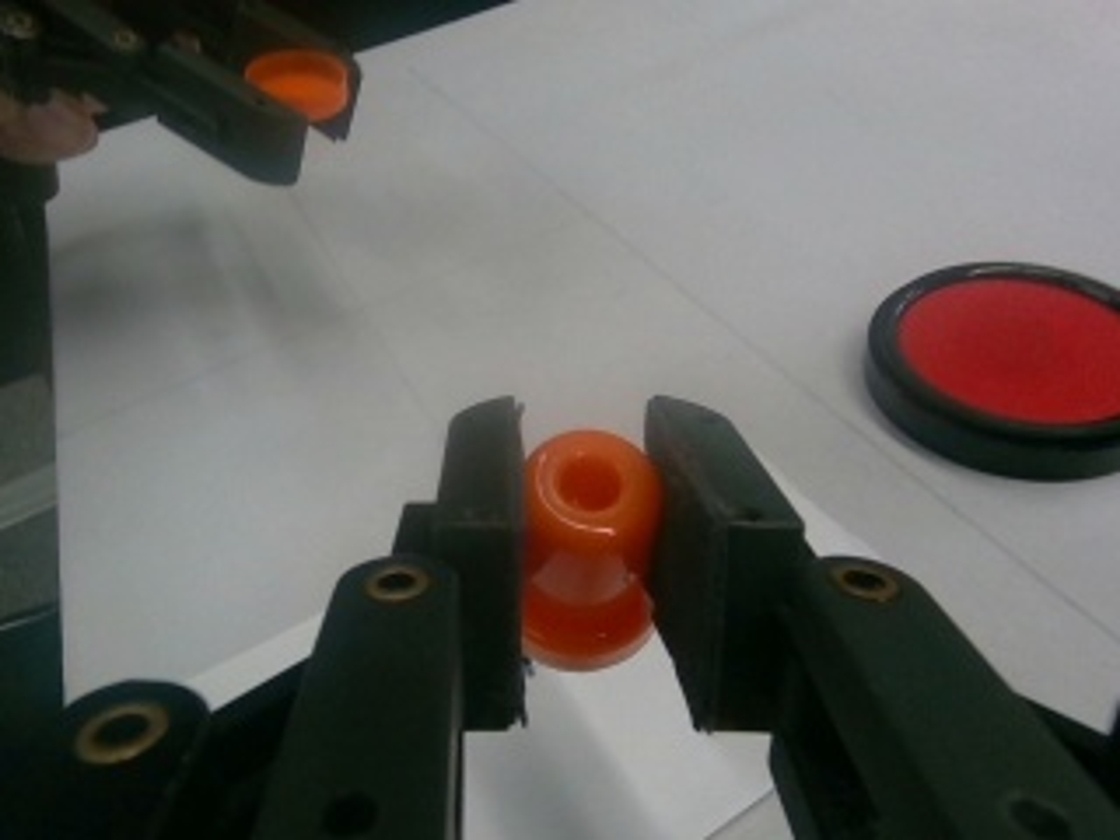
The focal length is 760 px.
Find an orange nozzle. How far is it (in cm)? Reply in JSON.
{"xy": [593, 488], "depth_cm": 8.5}
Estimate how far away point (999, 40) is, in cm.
33.0
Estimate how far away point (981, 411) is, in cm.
17.4
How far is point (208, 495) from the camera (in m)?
0.22
